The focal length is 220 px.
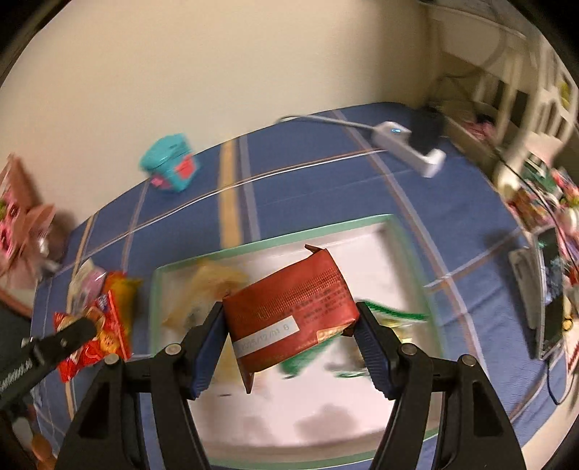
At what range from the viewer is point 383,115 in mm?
369

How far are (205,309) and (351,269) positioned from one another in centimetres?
15.6

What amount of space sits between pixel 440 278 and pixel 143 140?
0.56 meters

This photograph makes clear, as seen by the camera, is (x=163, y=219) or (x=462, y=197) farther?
(x=163, y=219)

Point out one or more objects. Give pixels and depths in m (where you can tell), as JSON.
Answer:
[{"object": "pale yellow packet", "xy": [214, 282], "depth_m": 0.217}, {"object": "white power strip", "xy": [409, 148], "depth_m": 0.272}, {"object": "phone", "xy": [550, 289]}, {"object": "brick-red foil packet", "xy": [290, 307], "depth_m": 0.101}, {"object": "green packet", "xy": [384, 311], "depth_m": 0.186}]

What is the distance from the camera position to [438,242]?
224 mm

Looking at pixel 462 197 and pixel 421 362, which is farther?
pixel 462 197

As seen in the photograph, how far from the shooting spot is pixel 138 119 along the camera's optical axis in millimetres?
310

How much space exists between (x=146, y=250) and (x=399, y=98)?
614mm

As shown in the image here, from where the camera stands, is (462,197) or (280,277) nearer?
(280,277)

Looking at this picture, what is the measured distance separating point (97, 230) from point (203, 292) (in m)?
0.42

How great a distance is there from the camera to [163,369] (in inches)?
2.39

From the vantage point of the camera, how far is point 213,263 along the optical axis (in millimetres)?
235

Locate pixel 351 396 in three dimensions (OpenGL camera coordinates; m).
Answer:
(0.058, -0.139, -0.168)

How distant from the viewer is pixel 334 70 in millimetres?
328

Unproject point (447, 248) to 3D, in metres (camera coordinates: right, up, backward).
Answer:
(0.192, 0.000, -0.218)

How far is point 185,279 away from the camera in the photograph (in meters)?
0.26

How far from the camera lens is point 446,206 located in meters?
0.24
